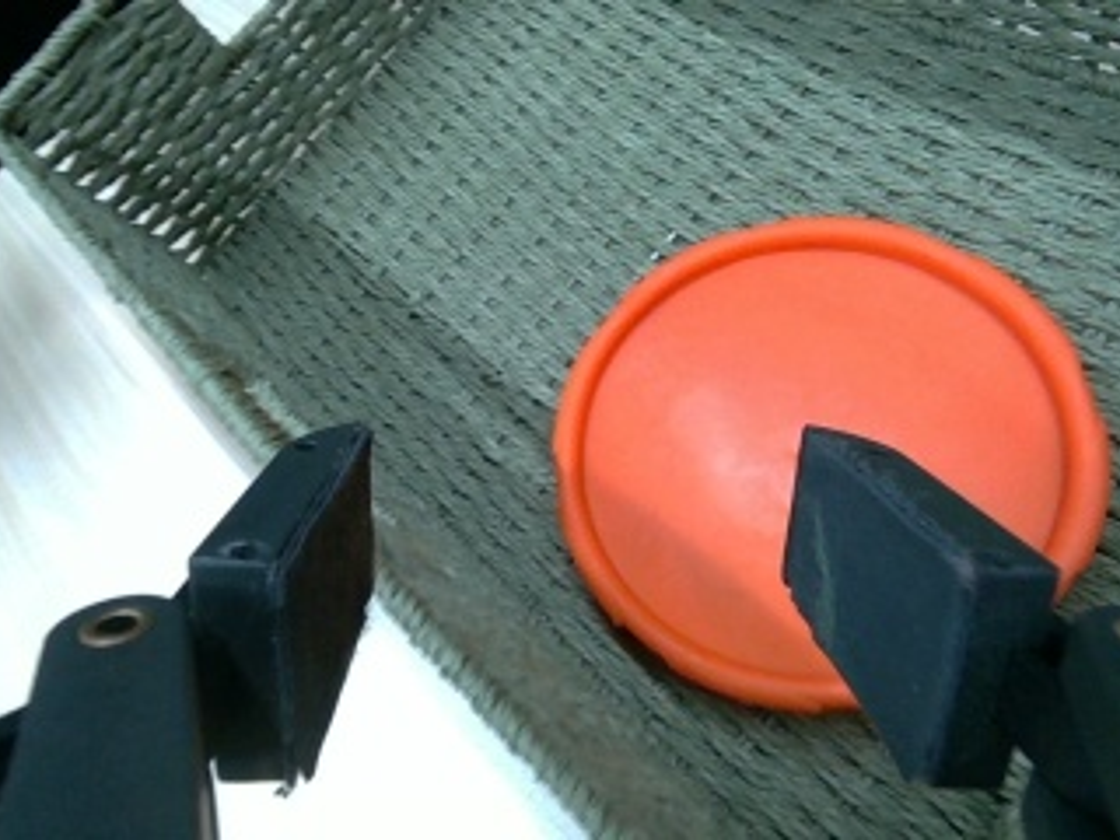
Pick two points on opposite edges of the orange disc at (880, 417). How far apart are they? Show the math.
Real size ~ 15.1 cm
Edge pixels: (583, 577), (1055, 325)
Apparent size = sqrt((1055 - 583)**2 + (577 - 325)**2) = 535 px
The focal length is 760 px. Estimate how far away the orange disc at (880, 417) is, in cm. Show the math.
Distance = focal length * real size / apparent size = 760 * 15.1 / 535 = 21.5 cm
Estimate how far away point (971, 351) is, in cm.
21.8
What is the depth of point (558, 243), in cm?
30.4
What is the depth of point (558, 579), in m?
0.26
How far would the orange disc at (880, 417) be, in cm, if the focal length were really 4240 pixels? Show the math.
Distance = focal length * real size / apparent size = 4240 * 15.1 / 535 = 119.7 cm
